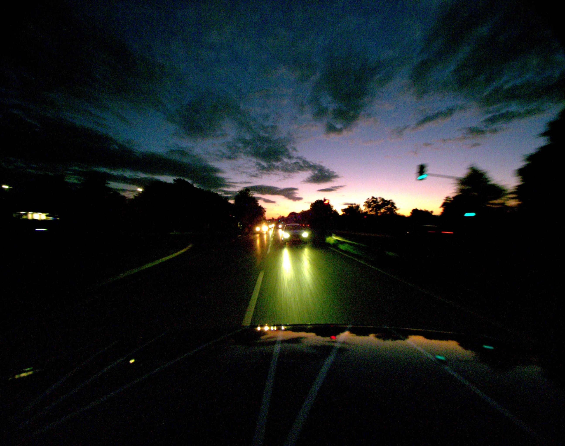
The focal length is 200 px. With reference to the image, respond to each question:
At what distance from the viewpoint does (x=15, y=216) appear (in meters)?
19.9

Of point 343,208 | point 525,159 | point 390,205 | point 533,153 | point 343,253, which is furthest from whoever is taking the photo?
point 390,205

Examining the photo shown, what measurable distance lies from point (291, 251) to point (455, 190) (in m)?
21.8

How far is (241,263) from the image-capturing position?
8457 millimetres

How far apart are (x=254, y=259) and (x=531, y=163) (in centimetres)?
2785

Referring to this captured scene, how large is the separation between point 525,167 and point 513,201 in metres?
3.33

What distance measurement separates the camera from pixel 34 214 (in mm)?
62548

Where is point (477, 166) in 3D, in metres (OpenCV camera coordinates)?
(21.52, -6.57, 22.07)

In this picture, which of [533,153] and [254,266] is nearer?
[254,266]

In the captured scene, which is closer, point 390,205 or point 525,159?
point 525,159

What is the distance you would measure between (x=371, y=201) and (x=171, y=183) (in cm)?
6210

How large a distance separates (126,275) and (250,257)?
4.88 m

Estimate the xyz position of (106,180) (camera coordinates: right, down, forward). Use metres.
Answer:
(-44.28, -11.23, 49.56)

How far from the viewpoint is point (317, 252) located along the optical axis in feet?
34.2

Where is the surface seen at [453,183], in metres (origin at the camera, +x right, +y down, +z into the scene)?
(19.15, -4.67, 22.43)

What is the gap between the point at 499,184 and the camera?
2061cm

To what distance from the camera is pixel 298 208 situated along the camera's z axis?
41.5 metres

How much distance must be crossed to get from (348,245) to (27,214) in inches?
3790

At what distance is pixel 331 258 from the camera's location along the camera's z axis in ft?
28.3

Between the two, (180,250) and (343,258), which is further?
(180,250)

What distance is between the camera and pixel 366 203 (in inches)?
2859

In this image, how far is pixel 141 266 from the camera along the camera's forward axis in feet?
24.2

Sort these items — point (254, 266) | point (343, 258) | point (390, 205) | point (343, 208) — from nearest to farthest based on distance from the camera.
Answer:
point (254, 266) → point (343, 258) → point (343, 208) → point (390, 205)
